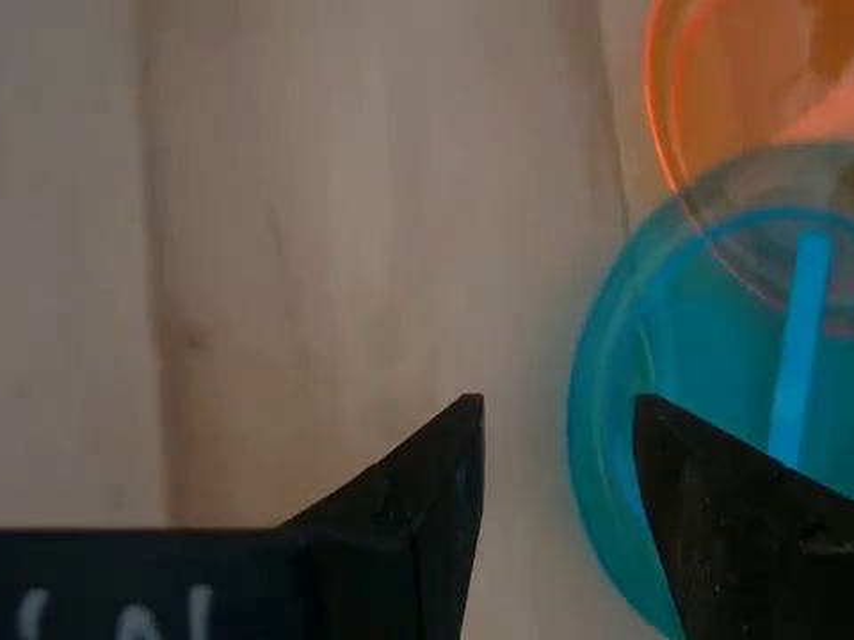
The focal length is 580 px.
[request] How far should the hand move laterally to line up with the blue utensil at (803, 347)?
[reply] right: 8.7 centimetres
